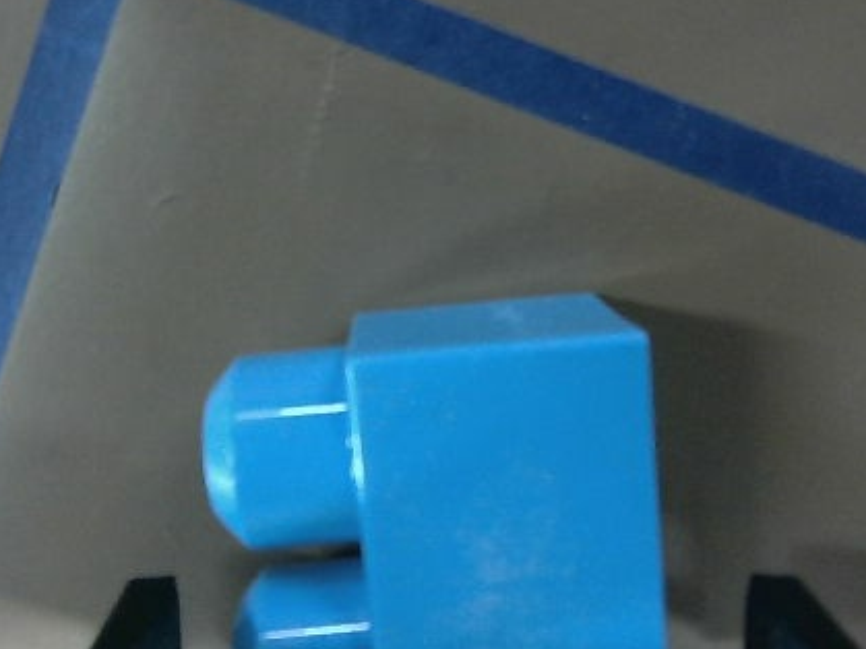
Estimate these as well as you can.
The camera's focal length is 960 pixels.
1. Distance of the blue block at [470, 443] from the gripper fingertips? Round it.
5 centimeters
